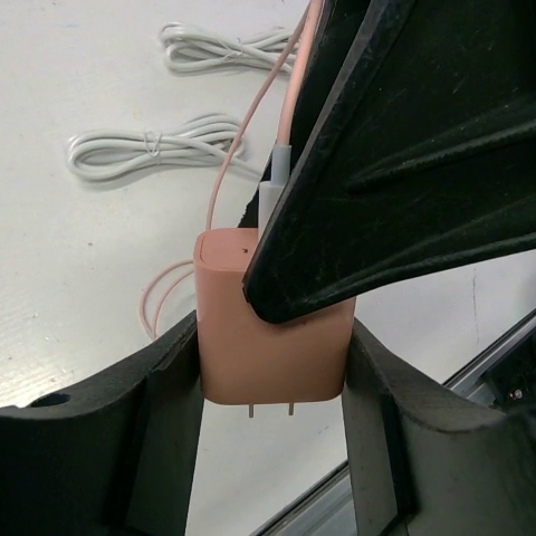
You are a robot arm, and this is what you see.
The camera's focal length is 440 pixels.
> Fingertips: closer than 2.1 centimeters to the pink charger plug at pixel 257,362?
Nope
